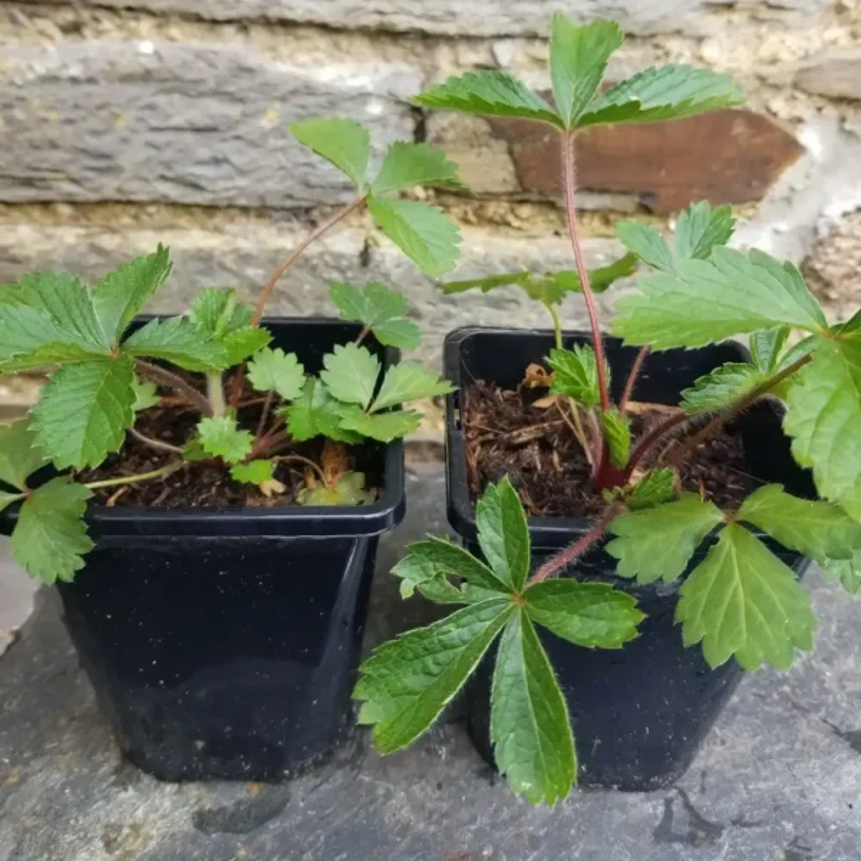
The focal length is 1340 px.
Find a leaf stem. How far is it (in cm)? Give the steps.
Position in the image: (174, 385)
Opposite edges: (135, 360), (211, 408)
Size in the image = √((211 - 135)² + (408 - 360)²) = 90 px
Real size ≈ 2.4 cm
Depth = focal length · real size / size in the image = 1340 · 2.4 / 90 = 35.7 cm
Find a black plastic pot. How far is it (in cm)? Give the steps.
Position in the image: (656, 665)
Opposite edges: (579, 333), (647, 789)
Size in the image = √((647 - 579)² + (789 - 333)²) = 461 px
Real size ≈ 13.2 cm
Depth = focal length · real size / size in the image = 1340 · 13.2 / 461 = 38.4 cm
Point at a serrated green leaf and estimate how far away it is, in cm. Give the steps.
Position in the image: (715, 300)
Opposite edges: (617, 314), (807, 289)
Size in the image = √((807 - 617)² + (314 - 289)²) = 192 px
Real size ≈ 4.3 cm
Depth = focal length · real size / size in the image = 1340 · 4.3 / 192 = 30.0 cm
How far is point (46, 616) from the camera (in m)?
0.442
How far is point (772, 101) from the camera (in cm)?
43.3
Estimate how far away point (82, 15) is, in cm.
40.2
